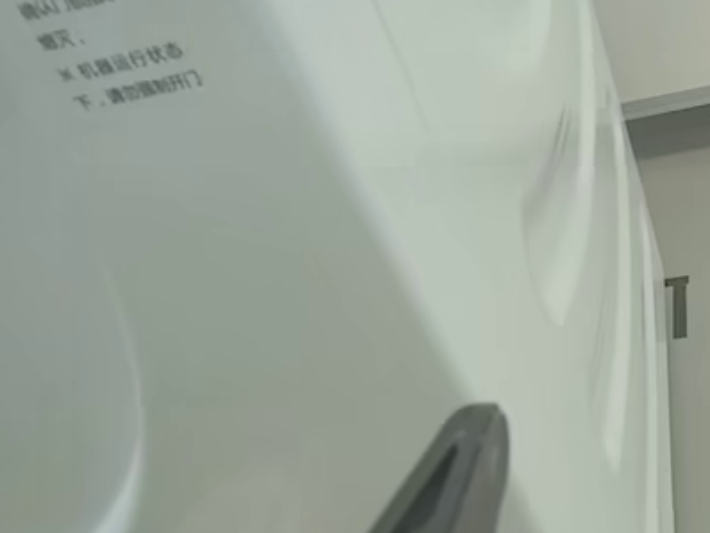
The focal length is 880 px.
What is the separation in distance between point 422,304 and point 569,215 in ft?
0.621

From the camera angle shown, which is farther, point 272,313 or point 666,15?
point 666,15

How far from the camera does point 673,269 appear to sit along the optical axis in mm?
732

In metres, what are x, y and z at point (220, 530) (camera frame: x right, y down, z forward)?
(-0.042, 0.083, 0.297)

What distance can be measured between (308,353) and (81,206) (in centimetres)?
6.0

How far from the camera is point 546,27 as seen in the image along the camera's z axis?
1.377ft

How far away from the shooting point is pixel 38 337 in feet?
0.922

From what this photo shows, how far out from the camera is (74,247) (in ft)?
0.831

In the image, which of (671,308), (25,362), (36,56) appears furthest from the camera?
(671,308)

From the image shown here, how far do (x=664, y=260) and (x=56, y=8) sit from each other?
2.093 feet

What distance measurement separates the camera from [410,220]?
0.733 feet

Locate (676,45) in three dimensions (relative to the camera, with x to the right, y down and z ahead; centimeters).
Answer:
(28.0, -20.3, 76.7)

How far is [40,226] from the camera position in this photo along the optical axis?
25.4cm

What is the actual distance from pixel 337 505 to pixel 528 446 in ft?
0.200

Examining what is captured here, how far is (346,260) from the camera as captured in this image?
219mm

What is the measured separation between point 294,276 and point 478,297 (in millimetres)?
58

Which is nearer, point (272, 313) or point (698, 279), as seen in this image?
point (272, 313)

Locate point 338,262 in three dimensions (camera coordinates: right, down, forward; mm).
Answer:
(-4, -1, 220)

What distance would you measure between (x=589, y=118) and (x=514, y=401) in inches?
10.32

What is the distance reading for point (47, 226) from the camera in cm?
25.4

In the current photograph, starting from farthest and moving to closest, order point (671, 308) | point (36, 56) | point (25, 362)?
point (671, 308)
point (25, 362)
point (36, 56)

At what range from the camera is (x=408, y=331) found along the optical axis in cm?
23.0
